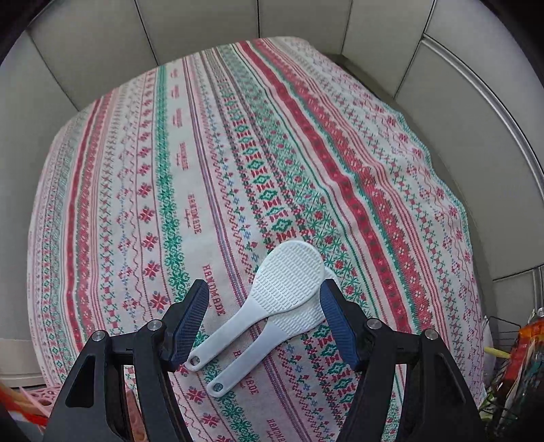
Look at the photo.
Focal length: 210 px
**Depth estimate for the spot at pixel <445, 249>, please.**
16.0cm

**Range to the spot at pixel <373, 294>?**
15.1cm

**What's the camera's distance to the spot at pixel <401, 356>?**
5.9cm

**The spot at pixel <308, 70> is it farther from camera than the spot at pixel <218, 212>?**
yes

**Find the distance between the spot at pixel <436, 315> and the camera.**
14.1cm

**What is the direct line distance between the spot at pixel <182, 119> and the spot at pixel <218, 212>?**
14.3cm

